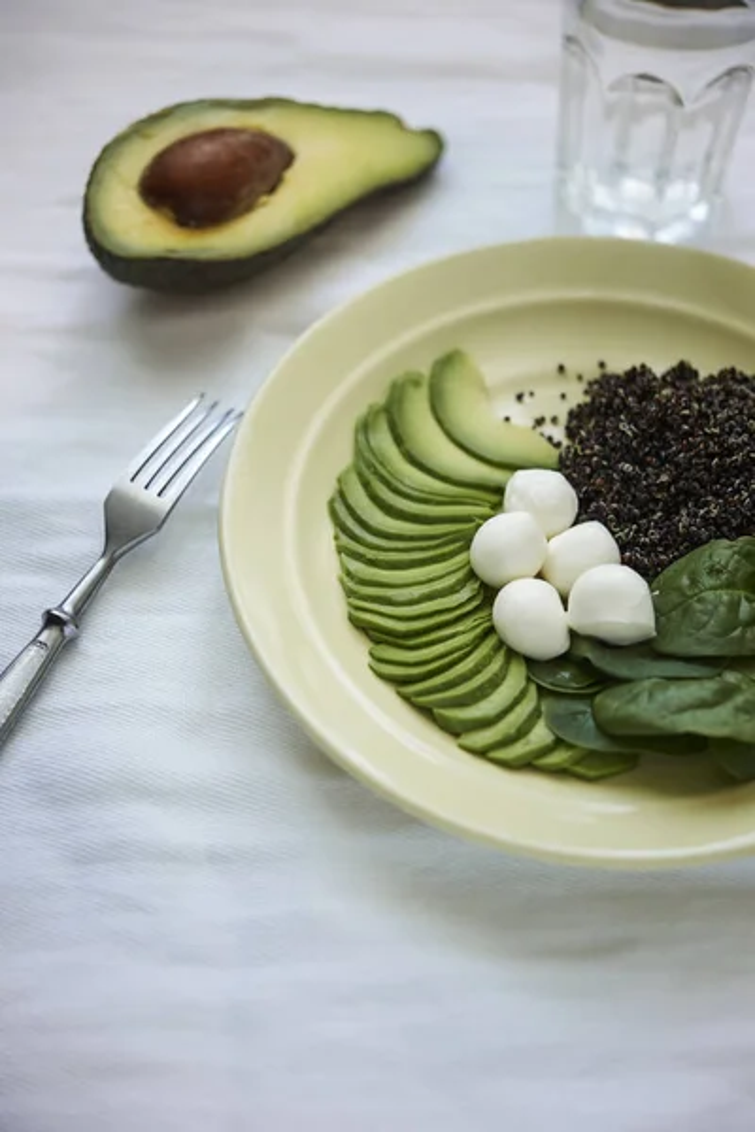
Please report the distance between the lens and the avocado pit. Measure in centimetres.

51.6 centimetres

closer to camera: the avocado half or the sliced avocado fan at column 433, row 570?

the sliced avocado fan

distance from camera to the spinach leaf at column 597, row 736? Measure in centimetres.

41.7 centimetres

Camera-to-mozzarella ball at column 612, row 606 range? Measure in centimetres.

42.7 centimetres

